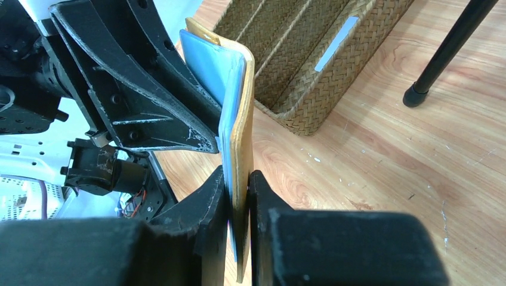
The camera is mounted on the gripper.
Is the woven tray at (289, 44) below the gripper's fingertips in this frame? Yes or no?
no
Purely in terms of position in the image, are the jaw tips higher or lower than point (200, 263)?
higher
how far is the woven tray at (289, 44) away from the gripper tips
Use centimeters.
about 24 centimeters
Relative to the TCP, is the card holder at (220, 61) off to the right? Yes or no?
no
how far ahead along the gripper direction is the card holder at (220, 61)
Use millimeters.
about 46 millimeters
